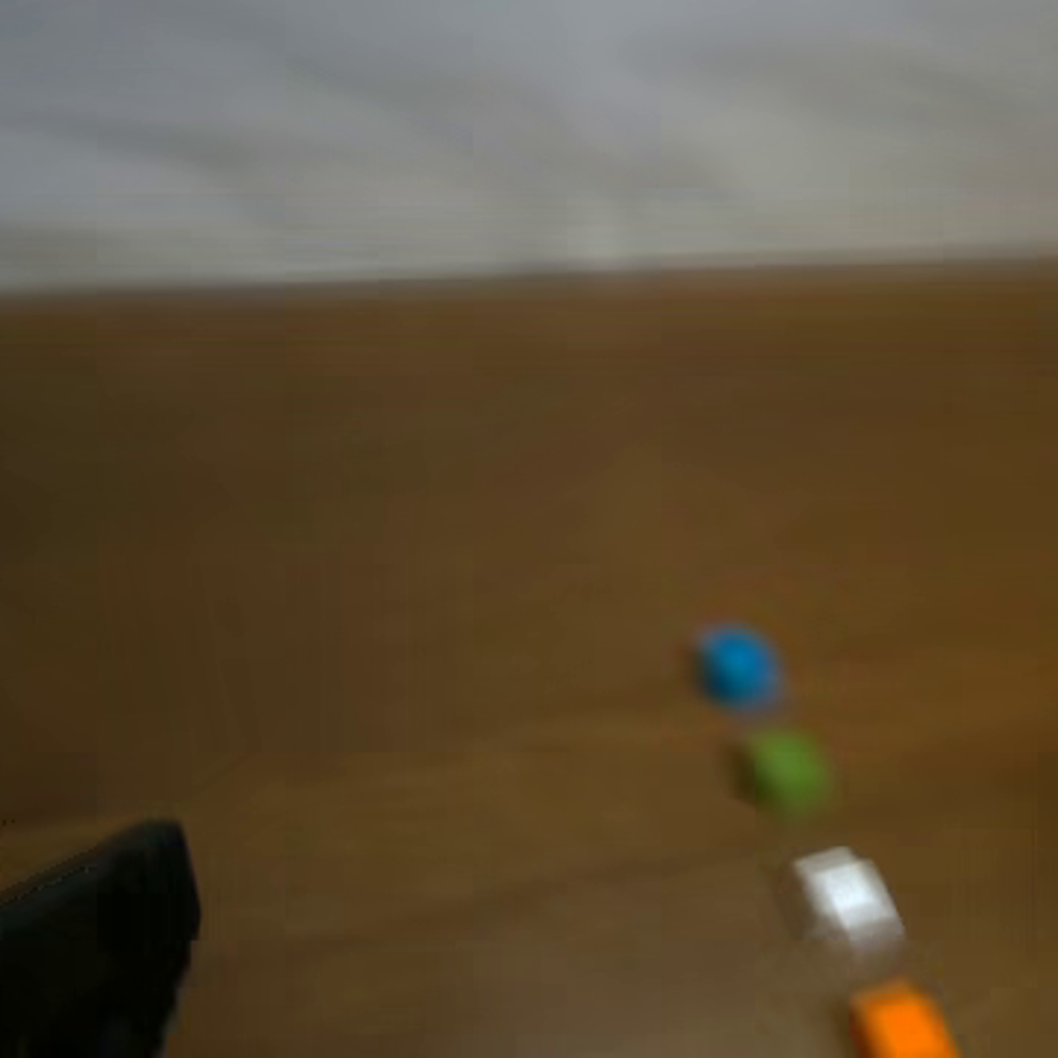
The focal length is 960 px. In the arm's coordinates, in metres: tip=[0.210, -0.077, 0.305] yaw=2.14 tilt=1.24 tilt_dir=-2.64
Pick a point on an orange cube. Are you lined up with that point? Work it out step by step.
Orange cube: pixel (891, 1012)
Spot straight below the gripper: below the image
Error right in the image ≈ 0.151 m
Error up in the image ≈ 0.093 m
Image right, in the arm's axes = (cos(yaw), sin(yaw)) = (cos(2.14), sin(2.14)) = (-0.539, 0.842)
Image up, in the arm's axes = (-sin(yaw), cos(yaw)) = (-0.842, -0.539)
Move = error right · image right + error up · image up = 0.151 · (-0.539, 0.842) + 0.093 · (-0.842, -0.539) = (-0.160, 0.077) m
Target = tip + move = (0.210, -0.077) + (-0.160, 0.077) = (0.050, 0.000) m
Distance to move = √((-0.160)² + 0.077²) = 0.178 m
Lined up (within 0.02 m)? 0.178 ≥ 0.02, so no
